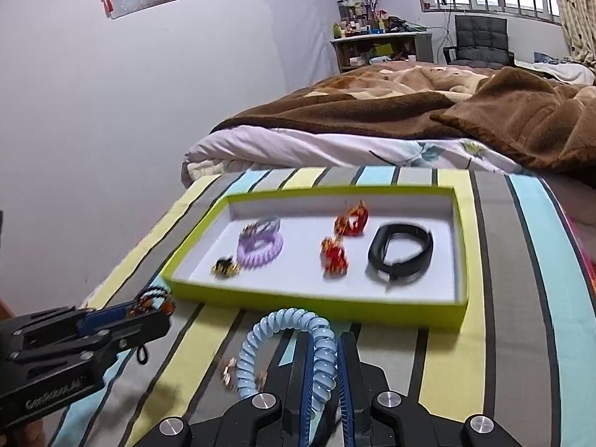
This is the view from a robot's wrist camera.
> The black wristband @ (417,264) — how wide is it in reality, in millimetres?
Maybe 55 millimetres.
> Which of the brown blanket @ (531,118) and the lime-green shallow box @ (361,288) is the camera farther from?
The brown blanket is the farther one.
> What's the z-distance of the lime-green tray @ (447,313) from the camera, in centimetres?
Around 19.3 centimetres.
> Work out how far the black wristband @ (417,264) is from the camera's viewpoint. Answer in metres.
I'd estimate 0.240 metres.
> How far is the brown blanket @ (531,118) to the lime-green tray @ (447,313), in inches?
I get 21.2 inches.
